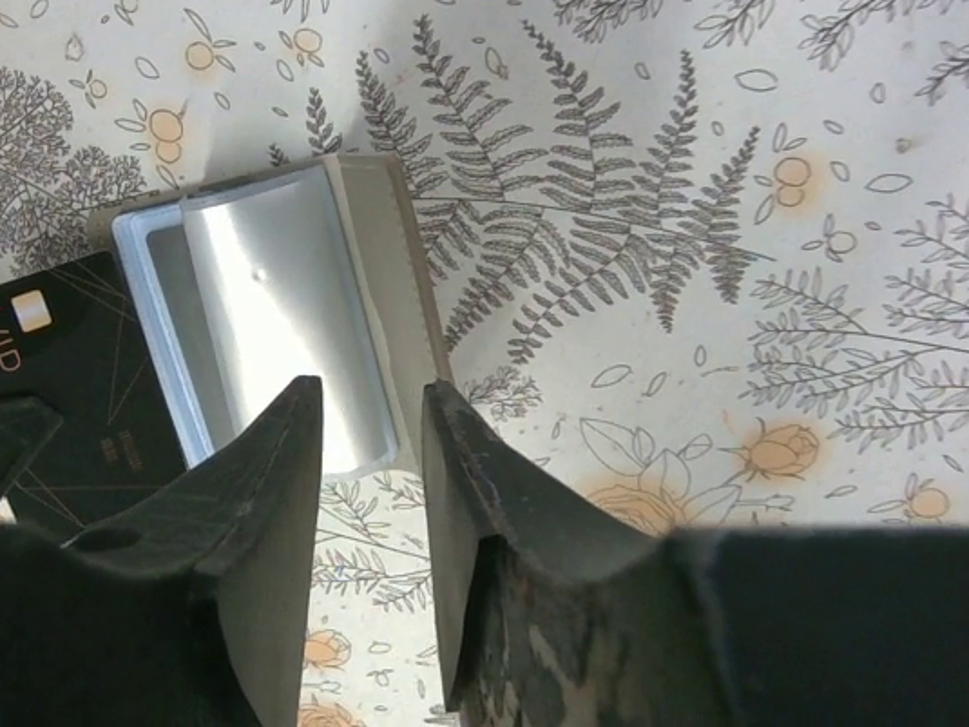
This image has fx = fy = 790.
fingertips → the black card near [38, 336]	130 millimeters
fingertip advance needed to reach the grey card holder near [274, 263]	65 millimeters
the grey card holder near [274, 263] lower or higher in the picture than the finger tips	higher
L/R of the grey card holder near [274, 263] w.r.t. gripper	left
